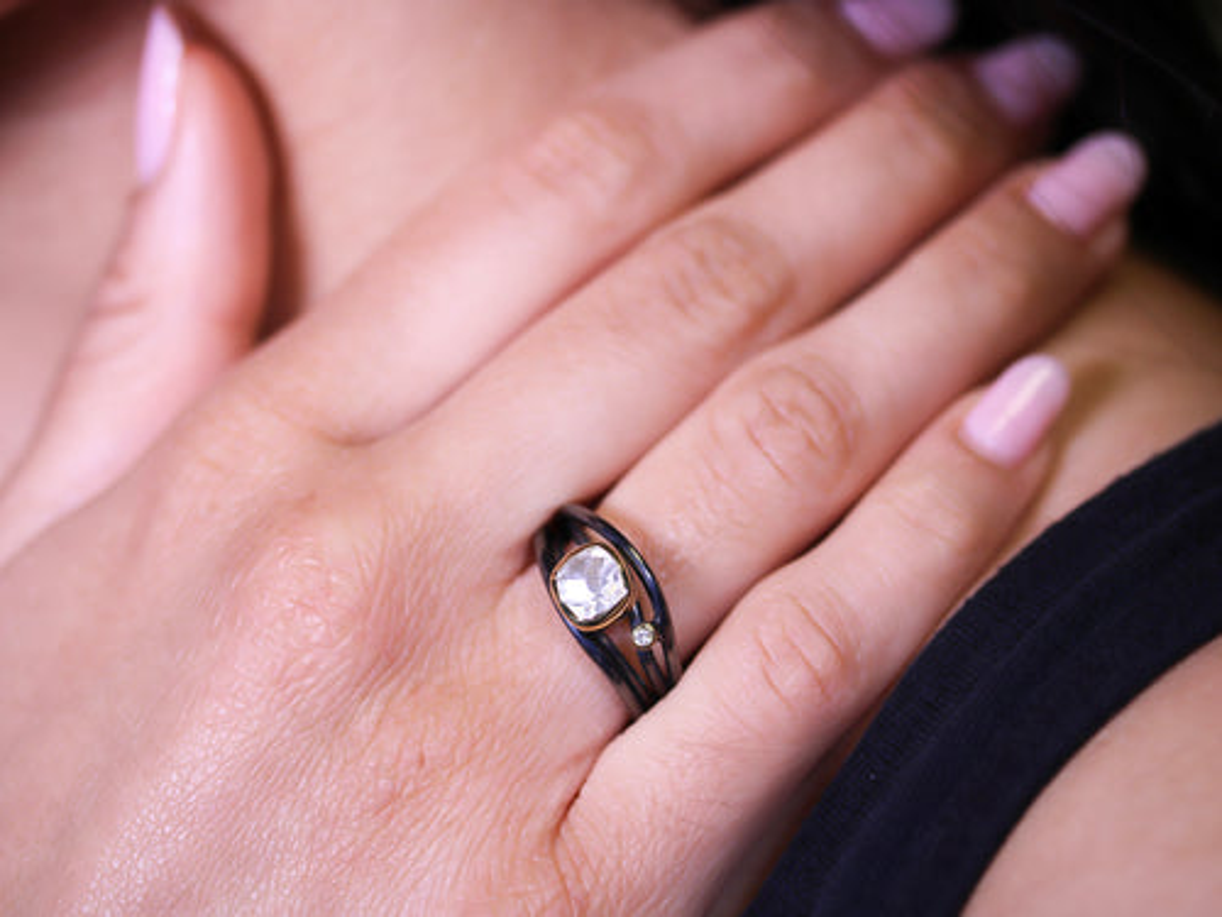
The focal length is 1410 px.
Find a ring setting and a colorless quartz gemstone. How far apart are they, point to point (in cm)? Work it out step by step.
Ring setting: pixel (609, 602), depth ≈ 12.7 cm
Colorless quartz gemstone: pixel (590, 585), depth ≈ 12.8 cm
Gap across the image ≈ 0.2 cm
Depth gap = 12.8 - 12.7 = 0.1 cm
Total distance = sqrt(gap across the image^2 + depth gap^2) = sqrt(0.2^2 + 0.1^2) = 0.2 cm
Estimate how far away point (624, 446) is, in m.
0.140
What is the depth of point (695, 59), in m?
0.158
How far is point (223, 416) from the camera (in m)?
0.141
